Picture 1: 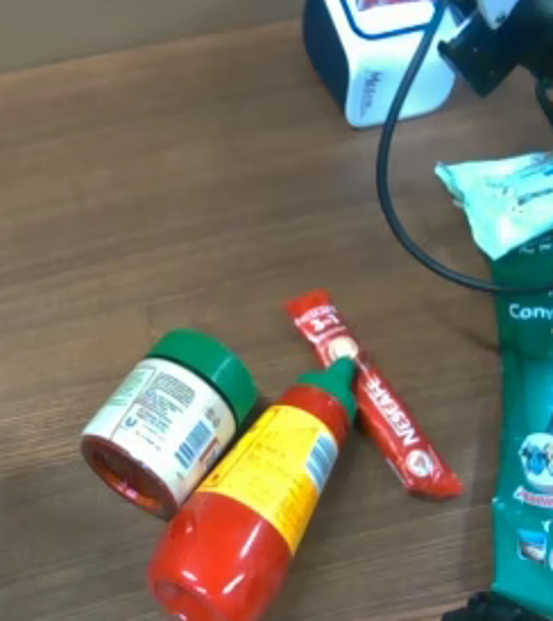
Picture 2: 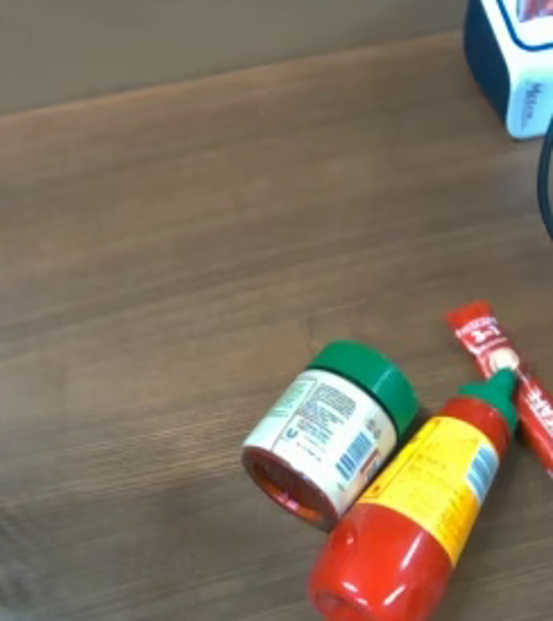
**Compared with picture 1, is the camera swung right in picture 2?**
no

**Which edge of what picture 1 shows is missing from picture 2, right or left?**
right

